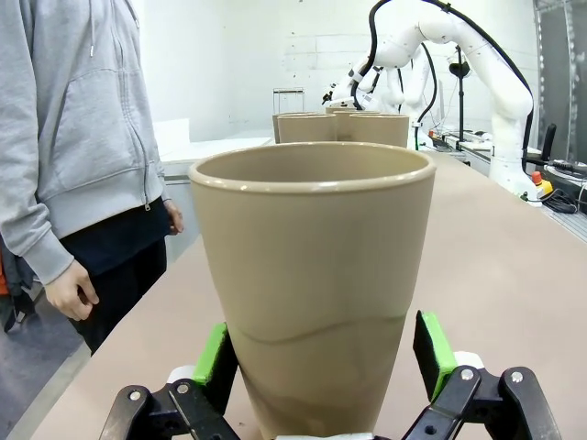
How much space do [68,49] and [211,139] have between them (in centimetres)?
255.9

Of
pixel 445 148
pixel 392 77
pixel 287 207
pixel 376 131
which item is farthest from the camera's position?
pixel 392 77

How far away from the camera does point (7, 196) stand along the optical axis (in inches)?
13.71

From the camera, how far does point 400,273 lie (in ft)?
0.279

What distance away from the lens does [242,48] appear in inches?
129.54

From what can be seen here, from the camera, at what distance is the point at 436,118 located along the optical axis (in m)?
2.866

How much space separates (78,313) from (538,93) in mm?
4998

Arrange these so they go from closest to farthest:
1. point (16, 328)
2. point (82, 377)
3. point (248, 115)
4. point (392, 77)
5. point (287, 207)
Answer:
point (287, 207)
point (82, 377)
point (16, 328)
point (392, 77)
point (248, 115)

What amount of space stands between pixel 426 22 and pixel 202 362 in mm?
1064

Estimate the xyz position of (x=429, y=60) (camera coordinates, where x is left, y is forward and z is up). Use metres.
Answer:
(-0.842, 1.772, 1.035)

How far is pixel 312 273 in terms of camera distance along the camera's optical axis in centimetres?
7.6

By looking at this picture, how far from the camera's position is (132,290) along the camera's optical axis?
590 millimetres

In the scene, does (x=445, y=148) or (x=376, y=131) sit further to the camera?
(x=445, y=148)

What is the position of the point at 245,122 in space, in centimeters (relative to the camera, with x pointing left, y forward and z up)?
(54.8, 359.4, 117.2)

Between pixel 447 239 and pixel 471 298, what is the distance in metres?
0.146

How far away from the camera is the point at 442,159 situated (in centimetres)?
95.9

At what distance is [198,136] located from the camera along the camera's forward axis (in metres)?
2.555

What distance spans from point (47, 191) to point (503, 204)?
0.801m

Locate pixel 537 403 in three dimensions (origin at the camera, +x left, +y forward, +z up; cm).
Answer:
(-6.6, 6.3, -4.8)

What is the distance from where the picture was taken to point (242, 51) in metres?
3.304

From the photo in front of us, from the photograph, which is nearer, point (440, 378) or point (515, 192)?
point (440, 378)

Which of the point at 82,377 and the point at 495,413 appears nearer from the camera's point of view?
the point at 495,413

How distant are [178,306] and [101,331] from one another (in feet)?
1.232
